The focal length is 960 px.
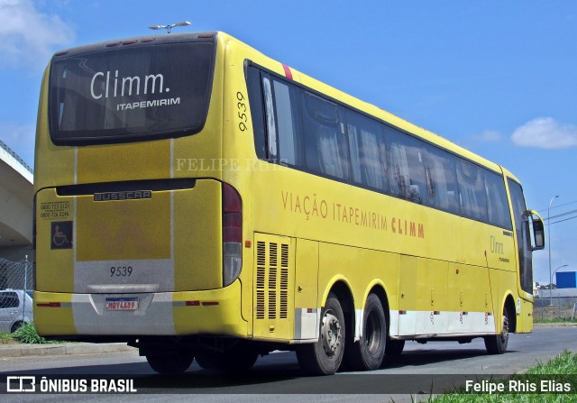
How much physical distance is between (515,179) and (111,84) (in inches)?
556

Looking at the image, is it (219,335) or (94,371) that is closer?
(219,335)

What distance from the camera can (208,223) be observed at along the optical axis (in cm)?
1067

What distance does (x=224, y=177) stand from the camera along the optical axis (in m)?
10.7

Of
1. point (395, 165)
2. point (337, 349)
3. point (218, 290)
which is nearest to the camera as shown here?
point (218, 290)

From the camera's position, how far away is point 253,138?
1117cm

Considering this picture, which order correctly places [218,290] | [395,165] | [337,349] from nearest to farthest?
[218,290], [337,349], [395,165]

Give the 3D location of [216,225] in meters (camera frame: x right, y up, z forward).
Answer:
(-0.80, -0.27, 10.66)

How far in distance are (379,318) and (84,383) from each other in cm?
492

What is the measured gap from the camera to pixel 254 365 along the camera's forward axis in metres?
15.9

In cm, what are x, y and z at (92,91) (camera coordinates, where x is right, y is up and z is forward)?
(-235, 132, 1145)

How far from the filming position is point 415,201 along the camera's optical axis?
643 inches

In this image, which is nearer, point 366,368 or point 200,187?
point 200,187

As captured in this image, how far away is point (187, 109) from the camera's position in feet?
35.9

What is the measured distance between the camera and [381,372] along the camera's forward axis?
1398 centimetres

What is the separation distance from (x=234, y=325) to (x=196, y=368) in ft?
16.4

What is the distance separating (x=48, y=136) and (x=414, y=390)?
5.32 meters

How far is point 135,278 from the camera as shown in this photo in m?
10.9

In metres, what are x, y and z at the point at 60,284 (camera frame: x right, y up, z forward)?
(-2.69, -0.98, 11.30)

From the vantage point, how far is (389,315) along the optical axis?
589 inches

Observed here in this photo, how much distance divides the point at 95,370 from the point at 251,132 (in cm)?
497

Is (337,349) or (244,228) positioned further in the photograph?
(337,349)

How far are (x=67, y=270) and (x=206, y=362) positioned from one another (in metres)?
3.43
